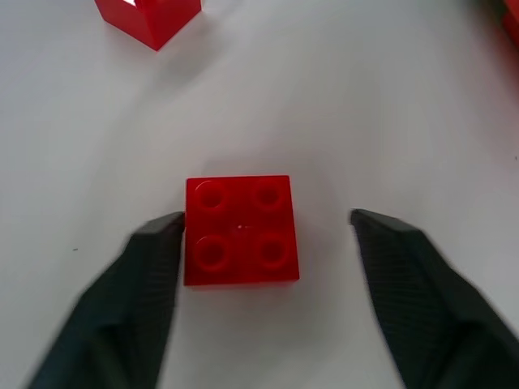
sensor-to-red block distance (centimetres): 9.0
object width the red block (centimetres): 3.1
